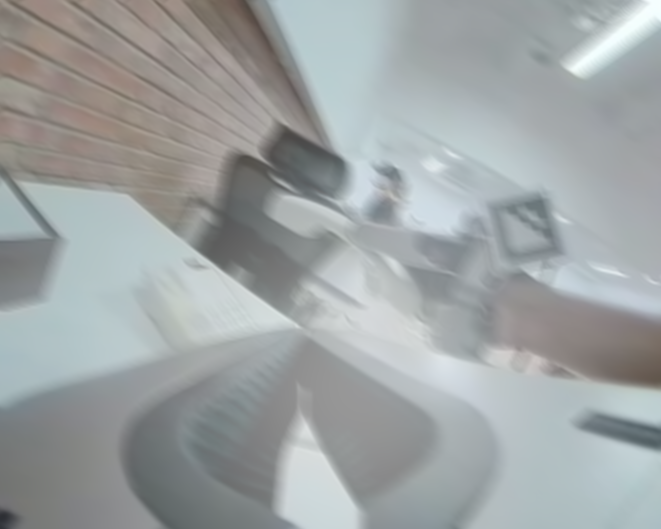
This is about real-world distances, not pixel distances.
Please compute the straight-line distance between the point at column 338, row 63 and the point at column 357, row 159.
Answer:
6.4 ft
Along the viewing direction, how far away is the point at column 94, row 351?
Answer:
Close to 1.0 ft.
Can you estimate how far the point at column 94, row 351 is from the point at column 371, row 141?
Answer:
Roughly 11.2 ft.
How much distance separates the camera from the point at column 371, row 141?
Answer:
It's about 10.8 ft away.
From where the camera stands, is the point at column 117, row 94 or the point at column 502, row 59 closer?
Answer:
The point at column 117, row 94 is in front.
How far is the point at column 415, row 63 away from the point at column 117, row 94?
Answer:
That's roughly 10.8 ft.
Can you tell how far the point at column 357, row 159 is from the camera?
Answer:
Its depth is about 11.0 ft.
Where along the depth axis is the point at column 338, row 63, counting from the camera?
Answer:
Its depth is about 4.6 ft.
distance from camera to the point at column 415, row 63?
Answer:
Close to 9.4 ft.
